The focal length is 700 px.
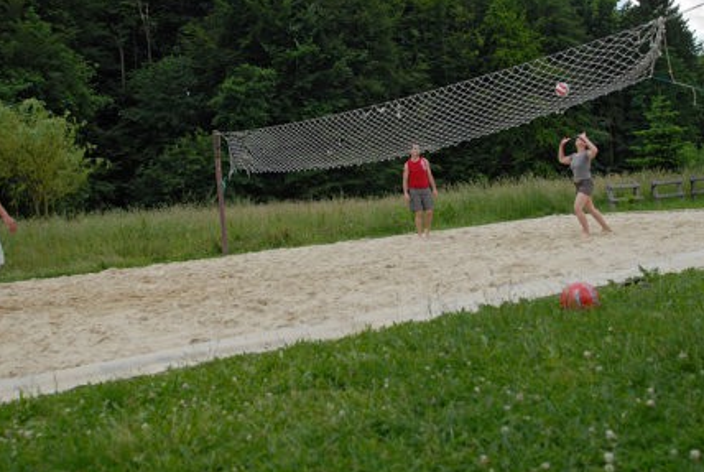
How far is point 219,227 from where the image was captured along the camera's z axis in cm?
1368

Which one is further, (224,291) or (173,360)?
(224,291)

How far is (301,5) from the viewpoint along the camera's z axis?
111 feet

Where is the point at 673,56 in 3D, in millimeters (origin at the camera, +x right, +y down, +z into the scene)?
(21040, -11722, 44573)

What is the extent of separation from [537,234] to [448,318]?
6870mm

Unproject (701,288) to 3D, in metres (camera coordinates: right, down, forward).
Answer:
(2.59, 0.39, 5.16)

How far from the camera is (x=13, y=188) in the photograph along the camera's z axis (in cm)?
2214

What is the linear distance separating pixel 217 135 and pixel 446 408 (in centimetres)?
985

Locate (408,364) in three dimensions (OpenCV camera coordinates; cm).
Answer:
(32, 71, 397)

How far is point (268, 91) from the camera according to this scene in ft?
103

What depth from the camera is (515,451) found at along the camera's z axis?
9.33 feet

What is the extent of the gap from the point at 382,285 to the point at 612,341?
3.70 metres

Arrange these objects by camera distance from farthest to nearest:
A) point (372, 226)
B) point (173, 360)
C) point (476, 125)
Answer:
1. point (476, 125)
2. point (372, 226)
3. point (173, 360)

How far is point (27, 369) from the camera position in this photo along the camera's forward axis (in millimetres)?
4942

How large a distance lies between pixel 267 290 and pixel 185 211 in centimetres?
885

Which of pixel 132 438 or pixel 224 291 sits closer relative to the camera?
pixel 132 438

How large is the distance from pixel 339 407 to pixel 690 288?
10.4 ft

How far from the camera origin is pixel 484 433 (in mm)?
3011

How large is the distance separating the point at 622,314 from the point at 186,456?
291 centimetres

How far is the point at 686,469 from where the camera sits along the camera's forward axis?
2582mm

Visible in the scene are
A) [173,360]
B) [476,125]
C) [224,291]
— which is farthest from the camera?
[476,125]

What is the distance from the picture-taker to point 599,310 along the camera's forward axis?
15.8ft
